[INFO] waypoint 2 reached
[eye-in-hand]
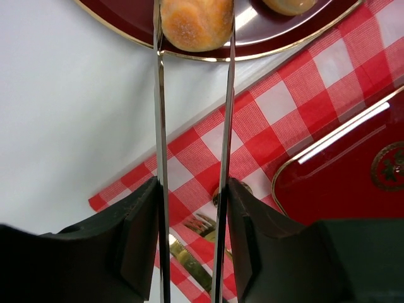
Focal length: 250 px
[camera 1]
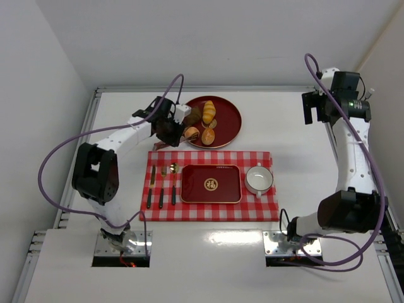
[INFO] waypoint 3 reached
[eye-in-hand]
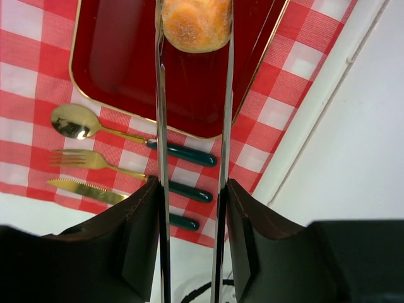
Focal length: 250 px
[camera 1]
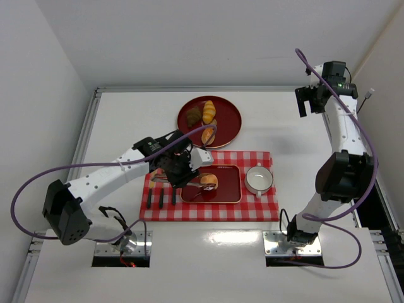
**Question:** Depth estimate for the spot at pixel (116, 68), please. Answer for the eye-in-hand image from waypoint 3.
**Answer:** 24.4 cm

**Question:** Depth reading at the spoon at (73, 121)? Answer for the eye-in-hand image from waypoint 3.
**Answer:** 26.4 cm

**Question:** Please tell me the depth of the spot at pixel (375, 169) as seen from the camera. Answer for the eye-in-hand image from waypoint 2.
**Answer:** 24.8 cm

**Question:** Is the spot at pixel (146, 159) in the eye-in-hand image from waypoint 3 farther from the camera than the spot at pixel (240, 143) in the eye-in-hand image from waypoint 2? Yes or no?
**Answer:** yes

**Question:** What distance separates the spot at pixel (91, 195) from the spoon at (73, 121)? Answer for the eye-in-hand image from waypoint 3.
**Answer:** 9.8 cm

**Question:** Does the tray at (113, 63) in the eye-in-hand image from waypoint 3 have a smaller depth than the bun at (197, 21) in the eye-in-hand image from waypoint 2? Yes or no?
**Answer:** no

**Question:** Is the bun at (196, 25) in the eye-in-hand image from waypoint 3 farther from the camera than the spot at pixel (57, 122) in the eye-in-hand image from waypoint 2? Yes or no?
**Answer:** no

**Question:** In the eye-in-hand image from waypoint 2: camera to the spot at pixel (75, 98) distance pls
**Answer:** 21.7 cm

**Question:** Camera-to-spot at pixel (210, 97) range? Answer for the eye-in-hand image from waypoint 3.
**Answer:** 26.0 cm

